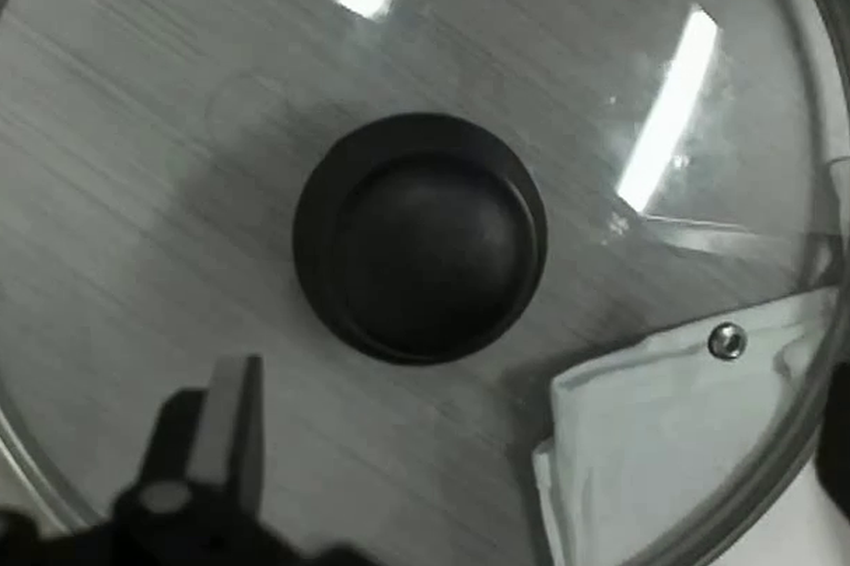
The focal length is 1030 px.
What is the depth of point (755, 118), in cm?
27.1
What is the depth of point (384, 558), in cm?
29.3
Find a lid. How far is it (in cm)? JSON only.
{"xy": [416, 80], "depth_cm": 26.7}
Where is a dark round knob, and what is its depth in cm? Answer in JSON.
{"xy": [422, 206], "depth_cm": 21.7}
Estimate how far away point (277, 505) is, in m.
0.289
